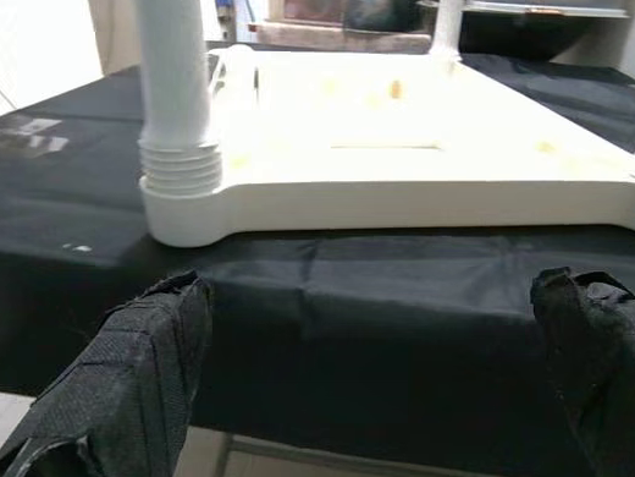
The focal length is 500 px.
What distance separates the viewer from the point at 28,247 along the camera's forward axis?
1.001 ft

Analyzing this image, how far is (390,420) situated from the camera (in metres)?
0.27

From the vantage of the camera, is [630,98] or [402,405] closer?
[402,405]

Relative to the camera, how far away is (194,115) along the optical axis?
271 mm

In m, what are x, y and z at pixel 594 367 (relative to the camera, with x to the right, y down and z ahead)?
(0.046, 0.021, 0.080)

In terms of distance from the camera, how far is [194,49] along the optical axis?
0.26 meters

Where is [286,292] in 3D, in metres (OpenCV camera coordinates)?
(-0.017, 0.030, 0.266)

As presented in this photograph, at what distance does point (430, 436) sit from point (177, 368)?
0.711ft

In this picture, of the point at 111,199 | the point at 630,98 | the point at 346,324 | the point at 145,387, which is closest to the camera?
the point at 145,387

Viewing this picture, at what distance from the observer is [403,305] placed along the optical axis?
0.845ft

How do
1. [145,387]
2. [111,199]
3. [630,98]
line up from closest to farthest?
[145,387] → [111,199] → [630,98]

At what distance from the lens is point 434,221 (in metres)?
0.32

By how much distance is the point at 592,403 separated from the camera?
3.17 inches

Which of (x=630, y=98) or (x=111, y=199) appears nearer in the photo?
(x=111, y=199)

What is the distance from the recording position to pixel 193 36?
25.5 centimetres

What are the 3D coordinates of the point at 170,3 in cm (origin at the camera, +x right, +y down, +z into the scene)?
(-7.1, -11.3, 23.8)

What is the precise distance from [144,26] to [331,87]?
15.28 inches

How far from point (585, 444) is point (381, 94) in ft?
1.89

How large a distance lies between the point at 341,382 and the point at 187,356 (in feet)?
0.61

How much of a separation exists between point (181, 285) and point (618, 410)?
0.08m

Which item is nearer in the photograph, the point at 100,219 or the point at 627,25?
the point at 100,219

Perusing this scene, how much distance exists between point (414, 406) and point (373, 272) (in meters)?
0.08

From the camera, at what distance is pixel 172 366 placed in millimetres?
84
